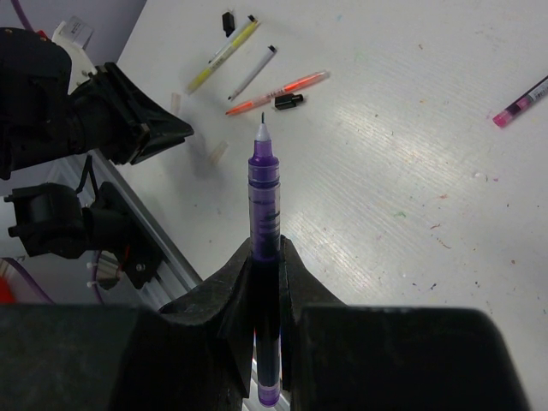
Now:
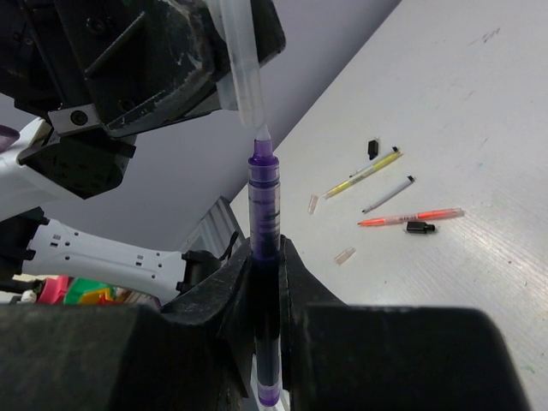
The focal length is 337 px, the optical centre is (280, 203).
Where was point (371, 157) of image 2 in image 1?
[227, 34]
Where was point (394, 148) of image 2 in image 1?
[250, 17]
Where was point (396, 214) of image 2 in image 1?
[262, 93]
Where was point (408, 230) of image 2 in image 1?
[277, 107]
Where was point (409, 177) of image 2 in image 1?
[271, 48]
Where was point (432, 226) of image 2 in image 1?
[300, 96]
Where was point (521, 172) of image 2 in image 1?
[378, 16]
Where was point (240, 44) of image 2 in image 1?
out of view
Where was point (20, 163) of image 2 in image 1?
out of view
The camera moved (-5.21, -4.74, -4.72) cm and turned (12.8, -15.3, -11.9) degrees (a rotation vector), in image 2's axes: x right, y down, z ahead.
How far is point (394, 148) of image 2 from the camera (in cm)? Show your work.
In image 1: (250, 17)
Lens distortion: small
Corrected for the turn = (250, 17) rotated by (-12.8, 15.3, 11.9) degrees = (368, 109)
Parallax in y = 109 - 148 = -39 px
Pixels from centre = 109 - 203 = -94 px
Depth = (focal length × move down - pixels from centre × move ahead) / parallax = (337 × (-4.74) - (-94) × (-4.72)) / (-39) = (-1597.38 - 443.68) / (-39) = -2041.06 / (-39) = 52.3 cm
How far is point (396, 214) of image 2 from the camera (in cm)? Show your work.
In image 1: (262, 93)
Lens distortion: small
Corrected for the turn = (262, 93) rotated by (-12.8, 15.3, 11.9) degrees = (367, 178)
Parallax in y = 178 - 214 = -36 px
Pixels from centre = 178 - 203 = -25 px
Depth = (focal length × move down - pixels from centre × move ahead) / parallax = (337 × (-4.74) - (-25) × (-4.72)) / (-36) = (-1597.38 - 118) / (-36) = -1715.38 / (-36) = 47.6 cm
